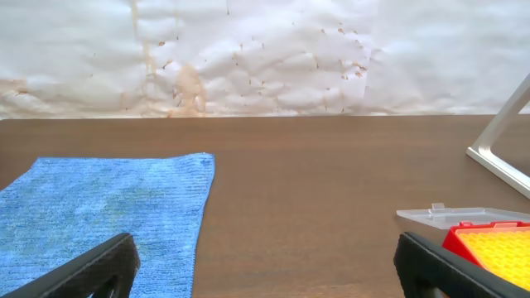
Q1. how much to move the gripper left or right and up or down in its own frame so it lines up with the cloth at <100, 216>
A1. To line the gripper up with the cloth at <100, 216> in its own frame, it should move 21.1 cm left and 15.0 cm down.

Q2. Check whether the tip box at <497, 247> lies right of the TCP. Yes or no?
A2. yes

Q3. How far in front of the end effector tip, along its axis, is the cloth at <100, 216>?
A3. Roughly 17.8 cm.

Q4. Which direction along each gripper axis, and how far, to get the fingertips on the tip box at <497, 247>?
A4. Shift 21.6 cm right, 11.9 cm down and 12.6 cm forward.

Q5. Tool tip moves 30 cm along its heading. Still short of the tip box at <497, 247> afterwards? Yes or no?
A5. no

